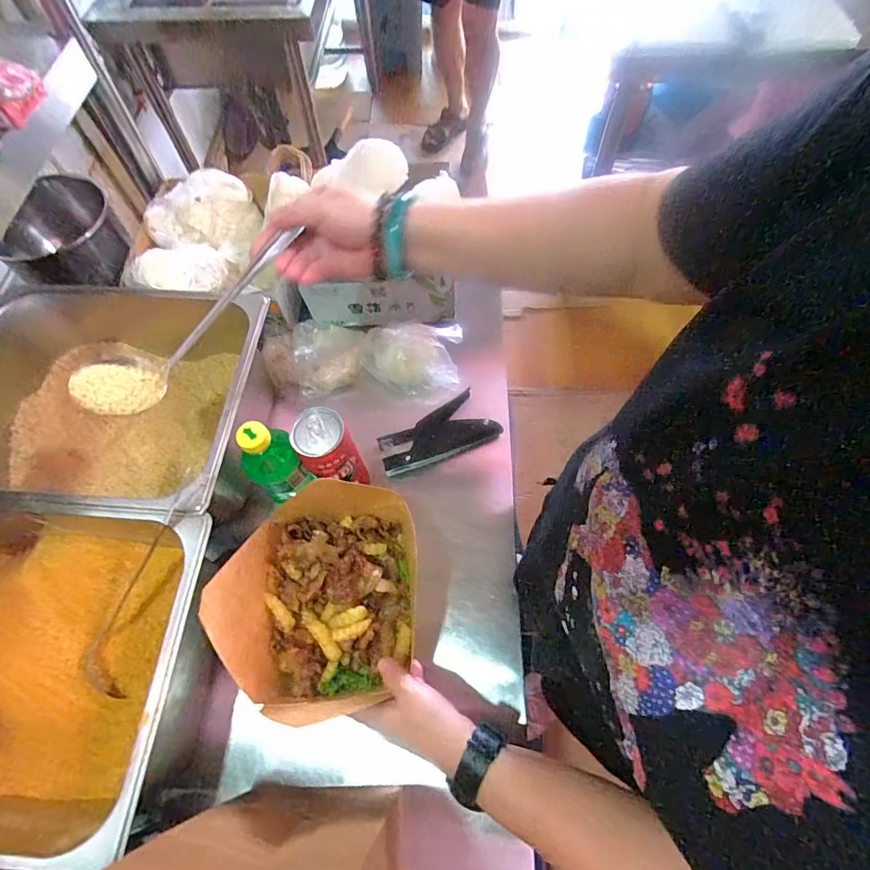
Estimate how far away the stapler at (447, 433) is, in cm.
59.5
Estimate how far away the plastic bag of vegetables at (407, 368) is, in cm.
64.1
